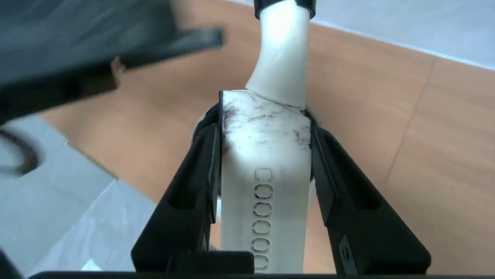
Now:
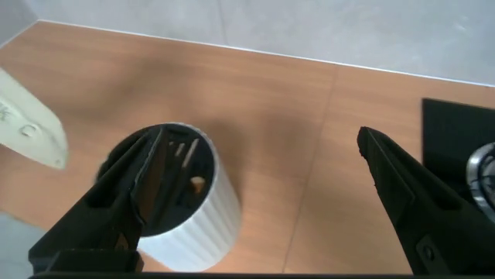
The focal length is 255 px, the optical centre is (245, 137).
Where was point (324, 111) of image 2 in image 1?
[413, 106]
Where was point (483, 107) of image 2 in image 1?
out of view
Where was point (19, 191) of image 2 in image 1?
[100, 134]
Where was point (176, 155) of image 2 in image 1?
hidden
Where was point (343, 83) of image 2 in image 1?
[439, 78]
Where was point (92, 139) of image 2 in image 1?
[166, 96]
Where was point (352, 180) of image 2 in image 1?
[438, 187]
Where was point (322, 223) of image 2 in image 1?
hidden
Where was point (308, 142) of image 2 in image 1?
[391, 137]
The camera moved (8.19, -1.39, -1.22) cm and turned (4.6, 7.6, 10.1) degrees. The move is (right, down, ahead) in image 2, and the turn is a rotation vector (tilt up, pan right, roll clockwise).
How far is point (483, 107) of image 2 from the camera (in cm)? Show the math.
Same point in image 1: out of view, so can't triangulate
Estimated depth ≈ 53.2 cm
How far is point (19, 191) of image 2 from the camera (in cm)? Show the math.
Same point in image 1: (100, 134)
Lens distortion: small
With the camera's turn undone = (100, 134) rotated by (-4.6, -7.6, -10.1) degrees = (54, 186)
Disparity in x = 54 − 19 = 35 px
Pixels from centre = 54 − 245 = -191 px
Depth = (focal length × move right − pixels from centre × move ahead) ÷ disparity = (255 × 8.19 − (-191) × (-1.22)) ÷ 35 = (2088.45 − 233.02) ÷ 35 = 1855.43 ÷ 35 = 53.0 cm
